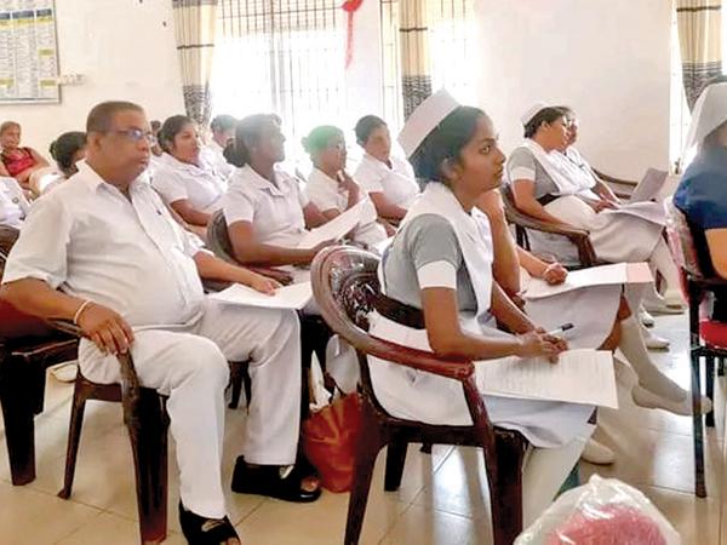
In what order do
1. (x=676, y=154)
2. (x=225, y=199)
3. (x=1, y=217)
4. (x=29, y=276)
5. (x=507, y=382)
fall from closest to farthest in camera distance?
(x=507, y=382) < (x=29, y=276) < (x=225, y=199) < (x=1, y=217) < (x=676, y=154)

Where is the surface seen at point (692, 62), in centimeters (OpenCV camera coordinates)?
(196, -125, 501)

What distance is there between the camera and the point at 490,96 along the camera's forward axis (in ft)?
18.5

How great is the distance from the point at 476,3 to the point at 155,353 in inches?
168

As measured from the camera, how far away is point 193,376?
81.5 inches

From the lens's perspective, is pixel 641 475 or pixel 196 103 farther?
pixel 196 103

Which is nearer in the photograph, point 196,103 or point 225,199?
point 225,199

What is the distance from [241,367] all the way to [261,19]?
4.39 metres

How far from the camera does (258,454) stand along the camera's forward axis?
2427 millimetres

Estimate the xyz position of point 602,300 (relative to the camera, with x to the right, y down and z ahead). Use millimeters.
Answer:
(645, 77, 2267)

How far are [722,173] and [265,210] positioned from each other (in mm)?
1553

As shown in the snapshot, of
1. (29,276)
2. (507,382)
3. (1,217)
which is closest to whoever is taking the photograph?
(507,382)

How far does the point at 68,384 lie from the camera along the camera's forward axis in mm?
3548

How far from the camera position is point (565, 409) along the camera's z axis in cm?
179

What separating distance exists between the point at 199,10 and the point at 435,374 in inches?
210

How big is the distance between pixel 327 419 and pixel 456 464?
440 millimetres

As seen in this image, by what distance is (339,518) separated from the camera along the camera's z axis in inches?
90.4

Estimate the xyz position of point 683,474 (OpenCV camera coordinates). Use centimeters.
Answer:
(94, 59, 247)

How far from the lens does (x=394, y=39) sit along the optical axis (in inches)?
234

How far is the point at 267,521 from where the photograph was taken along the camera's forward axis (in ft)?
7.55

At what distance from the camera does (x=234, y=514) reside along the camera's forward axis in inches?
92.6

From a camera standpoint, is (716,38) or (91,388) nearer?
(91,388)

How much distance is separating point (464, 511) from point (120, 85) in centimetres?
559
